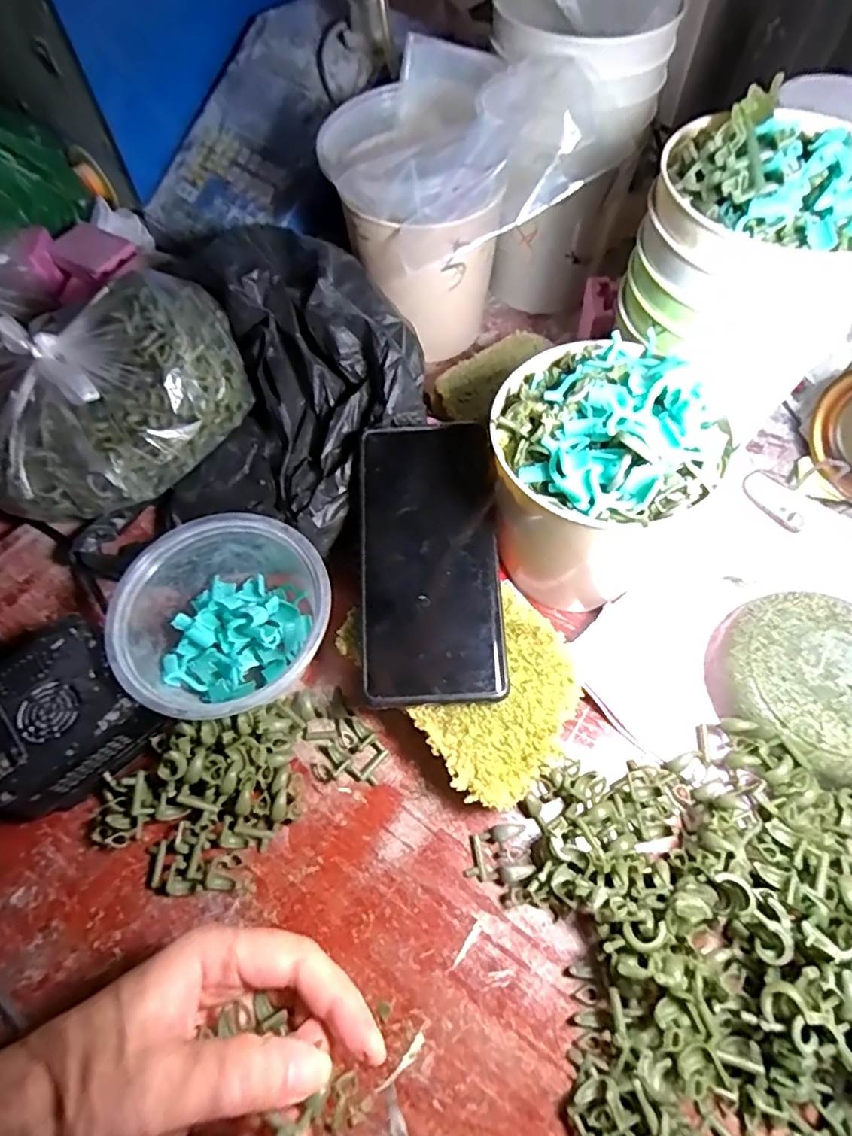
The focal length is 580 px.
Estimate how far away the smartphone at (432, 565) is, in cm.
31.8
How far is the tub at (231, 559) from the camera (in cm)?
33.2
